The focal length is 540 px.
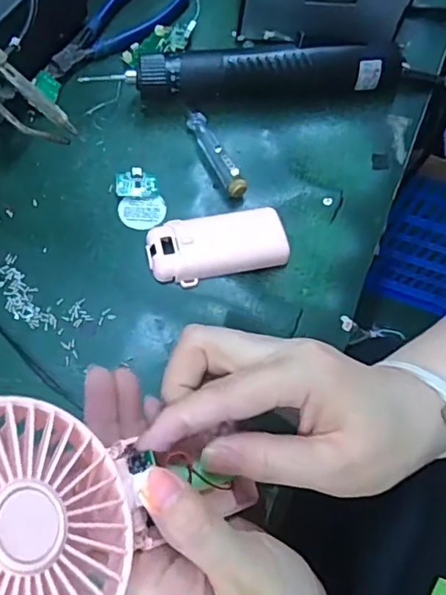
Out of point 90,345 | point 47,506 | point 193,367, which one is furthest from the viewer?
point 90,345

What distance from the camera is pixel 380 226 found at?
400mm

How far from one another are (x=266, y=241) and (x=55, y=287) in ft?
0.488

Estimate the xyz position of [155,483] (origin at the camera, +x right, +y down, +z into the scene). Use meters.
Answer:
(-0.029, 0.075, 0.225)

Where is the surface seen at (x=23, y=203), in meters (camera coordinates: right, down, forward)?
(-0.148, -0.071, 0.382)

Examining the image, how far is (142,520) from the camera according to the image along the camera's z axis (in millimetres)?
228

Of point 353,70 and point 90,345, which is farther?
point 353,70

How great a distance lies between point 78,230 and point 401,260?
78.0 centimetres

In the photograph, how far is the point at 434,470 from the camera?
277mm

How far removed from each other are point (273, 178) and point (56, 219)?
0.535 ft

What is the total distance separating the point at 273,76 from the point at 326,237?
128mm

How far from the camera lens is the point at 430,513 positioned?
10.51 inches

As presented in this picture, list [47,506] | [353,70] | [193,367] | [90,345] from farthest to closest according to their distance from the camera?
[353,70] > [90,345] > [193,367] > [47,506]

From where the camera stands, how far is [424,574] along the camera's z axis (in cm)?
25.4

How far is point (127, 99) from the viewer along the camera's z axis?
0.418m

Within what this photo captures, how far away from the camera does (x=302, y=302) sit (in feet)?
1.236

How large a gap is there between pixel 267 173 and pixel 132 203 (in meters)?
0.103

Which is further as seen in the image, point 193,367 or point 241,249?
point 241,249

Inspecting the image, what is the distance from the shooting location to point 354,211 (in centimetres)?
40.2

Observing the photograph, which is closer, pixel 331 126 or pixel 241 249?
pixel 241 249

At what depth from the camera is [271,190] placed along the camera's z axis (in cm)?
40.3

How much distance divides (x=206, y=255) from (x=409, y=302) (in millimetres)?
880

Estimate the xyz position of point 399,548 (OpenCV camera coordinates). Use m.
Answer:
(0.079, 0.115, 0.272)
